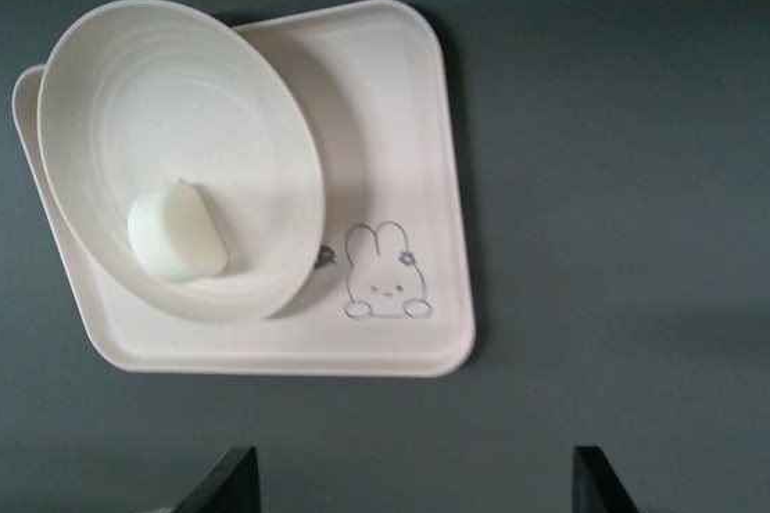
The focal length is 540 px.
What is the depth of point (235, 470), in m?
0.136
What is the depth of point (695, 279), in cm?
29.0
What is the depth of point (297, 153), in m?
0.322
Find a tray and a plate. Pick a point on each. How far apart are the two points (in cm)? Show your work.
Tray: pixel (383, 308), depth ≈ 34.2 cm
Plate: pixel (157, 97), depth ≈ 32.9 cm
Difference across the image ≈ 19.1 cm
Depth difference = 34.2 - 32.9 = 1.3 cm
Total distance = √(difference across the image² + depth difference²) = √(19.1² + 1.3²) = 19.1 cm
